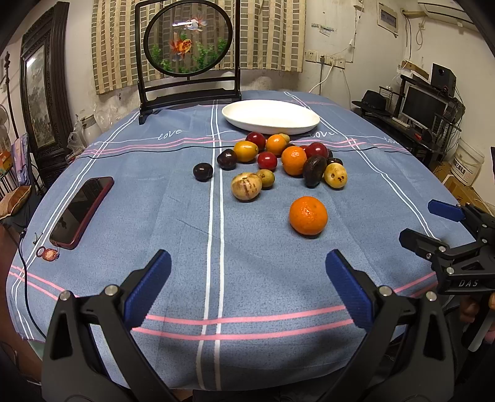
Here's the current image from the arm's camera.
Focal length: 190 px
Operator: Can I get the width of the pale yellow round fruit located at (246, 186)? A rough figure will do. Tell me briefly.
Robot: Close to 4 centimeters.
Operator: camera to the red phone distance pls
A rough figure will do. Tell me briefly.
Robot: Around 25 centimeters.
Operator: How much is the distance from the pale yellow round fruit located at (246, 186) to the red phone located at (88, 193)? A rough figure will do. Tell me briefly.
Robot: Around 28 centimeters.
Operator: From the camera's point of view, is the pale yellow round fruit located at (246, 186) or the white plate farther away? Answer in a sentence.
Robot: It's the white plate.
